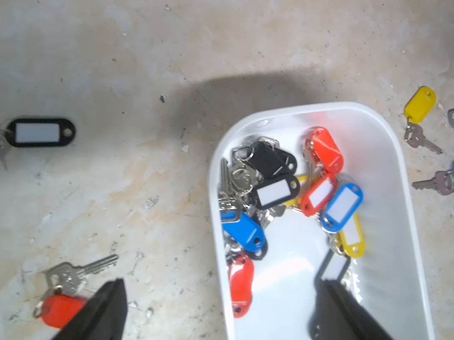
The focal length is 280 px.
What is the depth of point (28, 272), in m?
0.212
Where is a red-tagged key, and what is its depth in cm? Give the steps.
Pixel: (321, 146)
Endpoints: (312, 132), (339, 172)
Span in pixels = √((339 - 312)² + (172 - 132)²) = 48 px
Actual span ≈ 4.8 cm
Depth = focal length × actual span / span in pixels = 280 × 4.8 / 48 = 28.0 cm
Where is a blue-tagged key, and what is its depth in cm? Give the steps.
Pixel: (341, 208)
Endpoints: (325, 230), (357, 185)
Span in pixels = √((357 - 325)² + (230 - 185)²) = 55 px
Actual span ≈ 4.9 cm
Depth = focal length × actual span / span in pixels = 280 × 4.9 / 55 = 24.9 cm
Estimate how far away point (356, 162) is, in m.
0.260
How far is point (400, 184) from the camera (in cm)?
22.7
